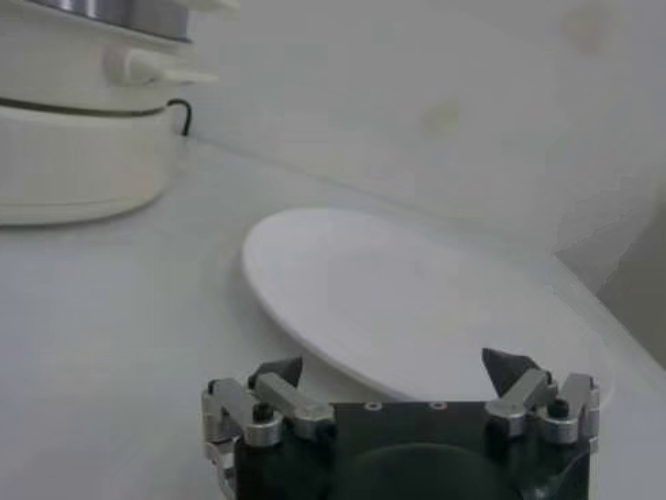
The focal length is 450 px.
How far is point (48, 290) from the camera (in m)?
0.27
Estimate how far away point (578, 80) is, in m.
0.64
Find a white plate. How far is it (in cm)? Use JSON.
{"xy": [393, 302], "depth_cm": 38.7}
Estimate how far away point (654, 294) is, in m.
0.75
